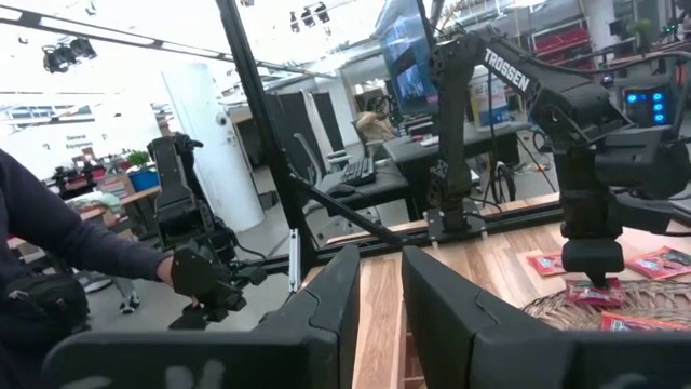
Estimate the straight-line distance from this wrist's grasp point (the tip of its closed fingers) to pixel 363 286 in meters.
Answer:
0.61

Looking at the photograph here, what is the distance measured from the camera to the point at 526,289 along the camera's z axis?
1.786 feet

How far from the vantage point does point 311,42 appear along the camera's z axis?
15.758 feet

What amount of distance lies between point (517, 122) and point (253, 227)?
3.63m

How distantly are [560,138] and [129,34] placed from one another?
13.788 feet

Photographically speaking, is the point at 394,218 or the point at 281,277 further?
the point at 394,218

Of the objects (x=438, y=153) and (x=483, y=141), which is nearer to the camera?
(x=438, y=153)

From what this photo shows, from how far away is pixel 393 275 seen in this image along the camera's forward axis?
70.9 centimetres

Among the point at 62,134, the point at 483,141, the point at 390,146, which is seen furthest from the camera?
the point at 62,134

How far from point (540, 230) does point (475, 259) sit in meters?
0.16

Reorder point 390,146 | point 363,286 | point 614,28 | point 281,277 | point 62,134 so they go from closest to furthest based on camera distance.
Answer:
point 363,286
point 281,277
point 390,146
point 62,134
point 614,28

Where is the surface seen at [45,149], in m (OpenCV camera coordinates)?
(-3.329, -0.522, 3.844)

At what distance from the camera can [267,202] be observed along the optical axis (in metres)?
4.86

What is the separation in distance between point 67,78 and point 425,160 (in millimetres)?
4586

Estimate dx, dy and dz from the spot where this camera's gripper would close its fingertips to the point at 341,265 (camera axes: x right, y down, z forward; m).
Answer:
(-0.012, -0.001, -0.019)

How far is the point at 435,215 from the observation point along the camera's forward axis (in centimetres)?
86.0

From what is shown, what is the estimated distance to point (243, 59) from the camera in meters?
0.75

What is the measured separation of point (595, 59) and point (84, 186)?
6.29 m

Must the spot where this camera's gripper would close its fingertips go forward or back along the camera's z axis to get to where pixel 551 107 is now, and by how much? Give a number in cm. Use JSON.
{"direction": "forward", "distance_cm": 32.1}

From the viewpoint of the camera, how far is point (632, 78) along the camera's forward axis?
423.1cm

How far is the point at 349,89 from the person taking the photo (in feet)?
16.16

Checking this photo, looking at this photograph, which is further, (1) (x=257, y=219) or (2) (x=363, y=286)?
(1) (x=257, y=219)

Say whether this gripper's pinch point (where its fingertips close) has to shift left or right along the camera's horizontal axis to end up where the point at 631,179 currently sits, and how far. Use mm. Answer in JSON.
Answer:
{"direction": "right", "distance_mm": 301}

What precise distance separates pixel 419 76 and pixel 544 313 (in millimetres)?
925

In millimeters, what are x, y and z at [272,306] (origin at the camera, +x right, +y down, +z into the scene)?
(-155, 230, 734)

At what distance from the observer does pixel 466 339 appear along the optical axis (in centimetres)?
6.1

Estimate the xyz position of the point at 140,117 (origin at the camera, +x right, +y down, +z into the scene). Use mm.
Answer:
(-2596, -1005, 4398)
